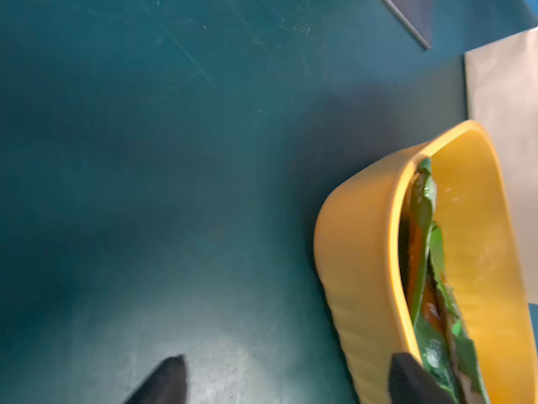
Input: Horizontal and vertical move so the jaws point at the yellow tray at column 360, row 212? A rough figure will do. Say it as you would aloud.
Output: Three centimetres right; one centimetre up
